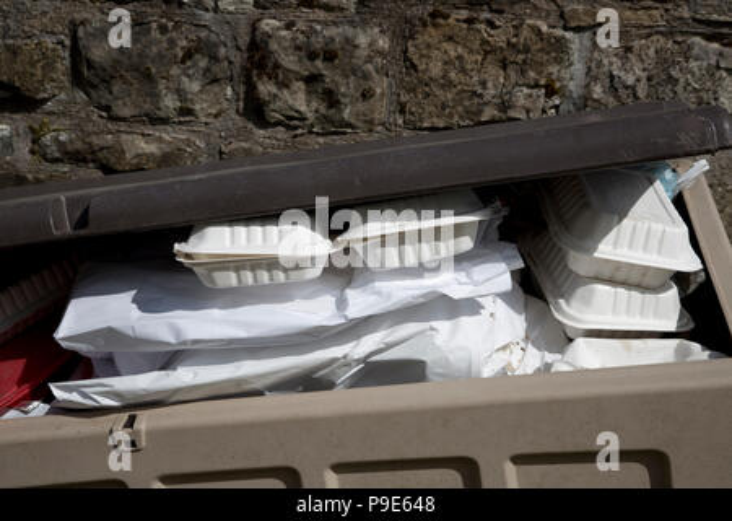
(1) In this picture, how far from the camera is the white polystyrene food container @ [601, 298]? Answer in centimeters.
Solution: roughly 100.6 centimeters
